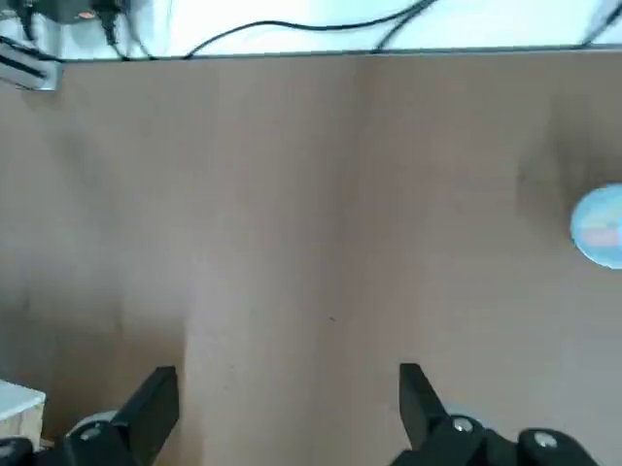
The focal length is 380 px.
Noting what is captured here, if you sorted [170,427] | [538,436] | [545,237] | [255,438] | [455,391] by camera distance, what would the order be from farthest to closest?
[255,438] > [455,391] > [545,237] > [170,427] > [538,436]

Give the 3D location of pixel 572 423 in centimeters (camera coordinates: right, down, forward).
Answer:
(26.4, 19.2, 37.9)

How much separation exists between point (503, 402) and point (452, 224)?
0.642 ft

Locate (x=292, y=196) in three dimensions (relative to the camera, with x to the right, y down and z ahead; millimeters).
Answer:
(-24, -45, 447)

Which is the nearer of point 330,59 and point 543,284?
point 543,284

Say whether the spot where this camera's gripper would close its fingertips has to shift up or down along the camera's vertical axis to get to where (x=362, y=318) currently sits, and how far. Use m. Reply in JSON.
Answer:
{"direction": "down", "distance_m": 0.042}

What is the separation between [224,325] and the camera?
475mm

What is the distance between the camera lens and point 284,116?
44.6 cm

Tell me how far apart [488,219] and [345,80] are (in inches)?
8.64

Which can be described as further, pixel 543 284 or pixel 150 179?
pixel 150 179

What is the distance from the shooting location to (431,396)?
112 mm

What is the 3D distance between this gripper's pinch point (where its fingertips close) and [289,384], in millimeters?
327

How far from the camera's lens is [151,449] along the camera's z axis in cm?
11.6

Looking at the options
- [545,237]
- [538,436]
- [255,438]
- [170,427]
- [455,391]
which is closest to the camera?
[538,436]

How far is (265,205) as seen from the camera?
45.5cm

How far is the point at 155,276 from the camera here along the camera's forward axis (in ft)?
1.640

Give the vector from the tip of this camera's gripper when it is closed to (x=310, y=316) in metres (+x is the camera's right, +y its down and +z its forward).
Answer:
(0.006, 0.042, 0.290)

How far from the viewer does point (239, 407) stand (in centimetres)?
47.5

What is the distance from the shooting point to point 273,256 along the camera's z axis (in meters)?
0.455

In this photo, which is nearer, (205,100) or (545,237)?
(545,237)

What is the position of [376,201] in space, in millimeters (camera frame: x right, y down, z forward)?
(72, -37, 421)

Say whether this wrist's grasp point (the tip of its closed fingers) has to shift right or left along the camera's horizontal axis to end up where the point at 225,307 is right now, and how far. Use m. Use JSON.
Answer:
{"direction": "left", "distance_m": 0.100}

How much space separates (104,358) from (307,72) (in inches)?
18.63

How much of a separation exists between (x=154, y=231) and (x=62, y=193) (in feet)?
0.533

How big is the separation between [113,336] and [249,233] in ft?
0.832

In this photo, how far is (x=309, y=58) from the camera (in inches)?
17.15

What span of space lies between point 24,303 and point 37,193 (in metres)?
0.167
